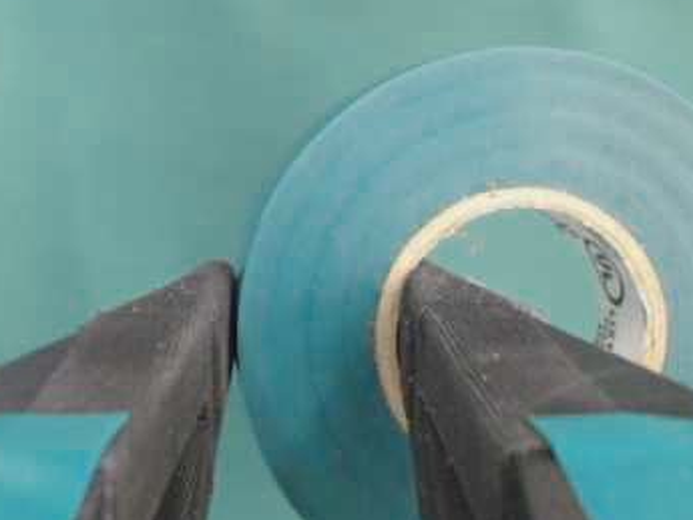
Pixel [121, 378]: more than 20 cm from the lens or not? No
